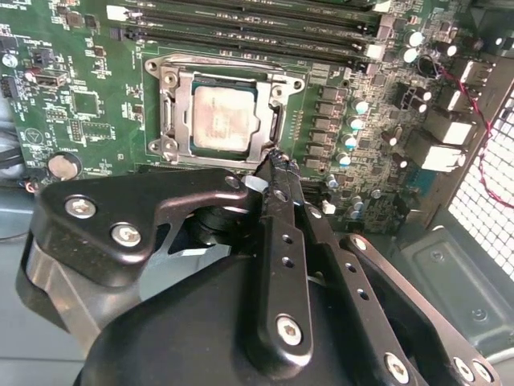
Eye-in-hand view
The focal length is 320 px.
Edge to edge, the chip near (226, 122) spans 4.3 centimetres.
